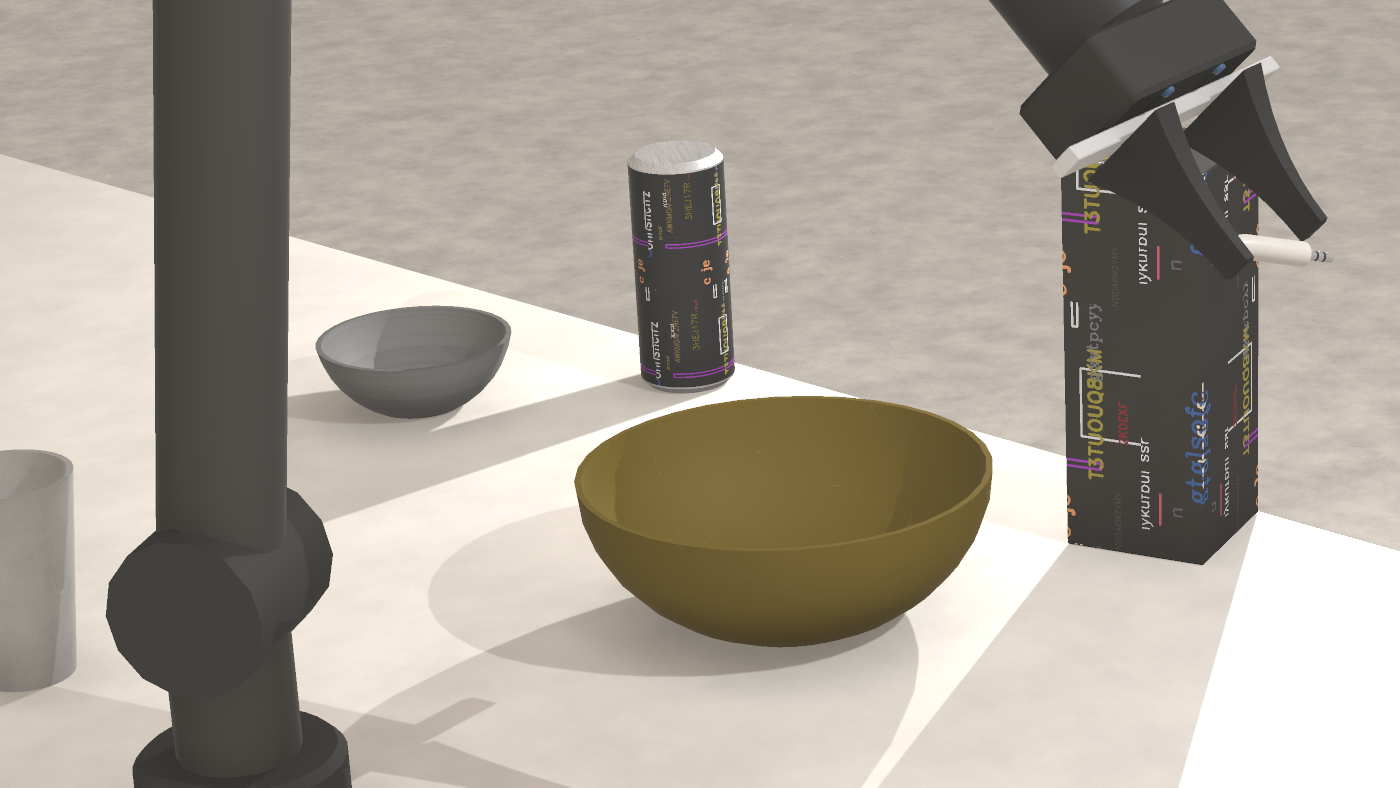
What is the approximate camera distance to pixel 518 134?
16.974 feet

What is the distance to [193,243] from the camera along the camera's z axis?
4.386ft

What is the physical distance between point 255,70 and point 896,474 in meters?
0.483

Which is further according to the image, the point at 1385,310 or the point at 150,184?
the point at 150,184

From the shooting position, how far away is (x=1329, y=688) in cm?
152.4

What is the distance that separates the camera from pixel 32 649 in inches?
62.52

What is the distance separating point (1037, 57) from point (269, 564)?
1.243ft

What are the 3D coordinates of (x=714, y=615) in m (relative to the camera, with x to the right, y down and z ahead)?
(0.007, 0.100, 1.552)

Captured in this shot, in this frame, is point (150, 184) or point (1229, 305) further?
point (150, 184)

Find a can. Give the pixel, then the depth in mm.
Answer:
[681, 266], 1894 mm

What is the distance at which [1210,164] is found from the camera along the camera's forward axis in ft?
5.270

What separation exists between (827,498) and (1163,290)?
200 millimetres

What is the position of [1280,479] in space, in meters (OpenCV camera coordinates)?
(0.629, 0.093, 3.722)

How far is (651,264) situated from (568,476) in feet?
0.489

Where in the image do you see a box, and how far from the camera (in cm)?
[1157,375], 163.7 cm

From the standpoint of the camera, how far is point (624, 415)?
1.896 metres

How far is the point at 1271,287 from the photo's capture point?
4.322m

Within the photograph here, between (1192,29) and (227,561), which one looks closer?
(1192,29)

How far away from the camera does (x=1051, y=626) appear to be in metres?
1.602
